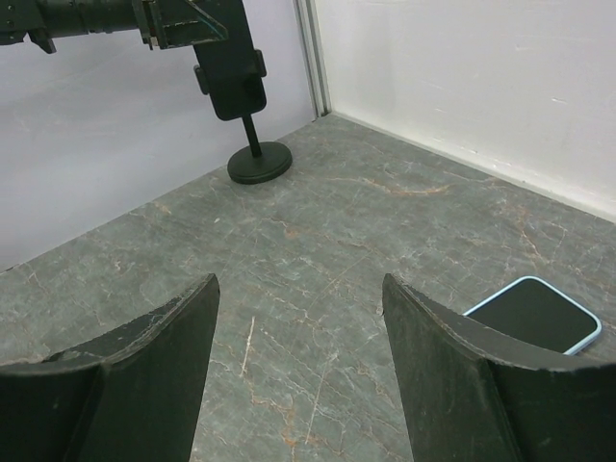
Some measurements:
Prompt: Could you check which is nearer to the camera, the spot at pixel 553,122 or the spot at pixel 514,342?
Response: The spot at pixel 514,342

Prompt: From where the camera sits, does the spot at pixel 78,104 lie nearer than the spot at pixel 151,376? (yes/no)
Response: No

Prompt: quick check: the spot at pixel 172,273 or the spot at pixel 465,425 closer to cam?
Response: The spot at pixel 465,425

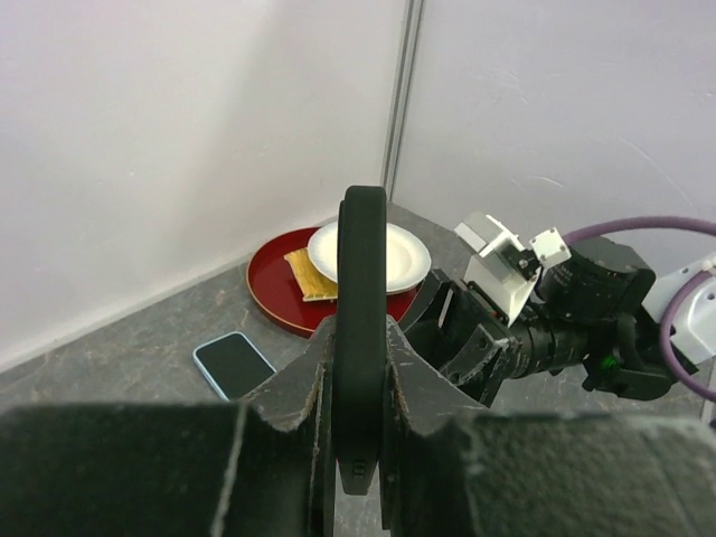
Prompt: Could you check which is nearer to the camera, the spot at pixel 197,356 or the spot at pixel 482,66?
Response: The spot at pixel 197,356

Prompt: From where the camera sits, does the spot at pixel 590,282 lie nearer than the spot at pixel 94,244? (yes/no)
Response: Yes

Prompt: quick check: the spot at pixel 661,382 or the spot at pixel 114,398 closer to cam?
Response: The spot at pixel 661,382

